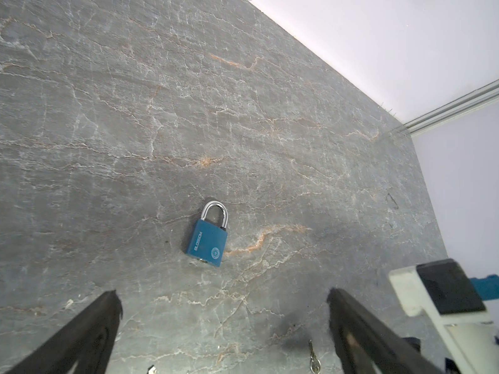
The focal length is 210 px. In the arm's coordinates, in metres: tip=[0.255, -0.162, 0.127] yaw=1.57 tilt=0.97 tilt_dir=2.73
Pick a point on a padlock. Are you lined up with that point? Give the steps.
Padlock: pixel (208, 239)
Going straight down, the gripper lands at: (151, 292)
Gap right in the image ≈ 0.048 m
Gap up in the image ≈ 0.045 m
Image right, in the arm's axes = (cos(yaw), sin(yaw)) = (cos(1.57), sin(1.57)) = (0.001, 1.000)
Image up, in the arm's axes = (-sin(yaw), cos(yaw)) = (-1.000, 0.001)
Move = gap right * image right + gap up * image up = 0.048 * (0.001, 1.000) + 0.045 * (-1.000, 0.001) = (-0.045, 0.048) m
Goal = tip + move = (0.255, -0.162) + (-0.045, 0.048) = (0.210, -0.114) m
Distance to move = sqrt((-0.045)^2 + 0.048^2) = 0.066 m
Lined up (within 0.02 m)? 0.066 >= 0.02, so no
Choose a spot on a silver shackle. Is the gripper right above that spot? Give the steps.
Silver shackle: pixel (212, 203)
Going straight down, the gripper lands at: (151, 292)
Gap right in the image ≈ 0.057 m
Gap up in the image ≈ 0.083 m
Image right, in the arm's axes = (cos(yaw), sin(yaw)) = (cos(1.57), sin(1.57)) = (0.001, 1.000)
Image up, in the arm's axes = (-sin(yaw), cos(yaw)) = (-1.000, 0.001)
Move = gap right * image right + gap up * image up = 0.057 * (0.001, 1.000) + 0.083 * (-1.000, 0.001) = (-0.083, 0.057) m
Goal = tip + move = (0.255, -0.162) + (-0.083, 0.057) = (0.172, -0.105) m
Distance to move = sqrt((-0.083)^2 + 0.057^2) = 0.101 m
Lined up (within 0.02 m)? 0.101 >= 0.02, so no
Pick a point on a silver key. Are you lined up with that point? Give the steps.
Silver key: pixel (314, 362)
Going straight down, the gripper lands at: (151, 292)
Gap right in the image ≈ 0.196 m
Gap up in the image ≈ -0.077 m
Image right, in the arm's axes = (cos(yaw), sin(yaw)) = (cos(1.57), sin(1.57)) = (0.001, 1.000)
Image up, in the arm's axes = (-sin(yaw), cos(yaw)) = (-1.000, 0.001)
Move = gap right * image right + gap up * image up = 0.196 * (0.001, 1.000) + (-0.077) * (-1.000, 0.001) = (0.077, 0.196) m
Goal = tip + move = (0.255, -0.162) + (0.077, 0.196) = (0.332, 0.034) m
Distance to move = sqrt(0.077^2 + 0.196^2) = 0.211 m
Lined up (within 0.02 m)? 0.211 >= 0.02, so no
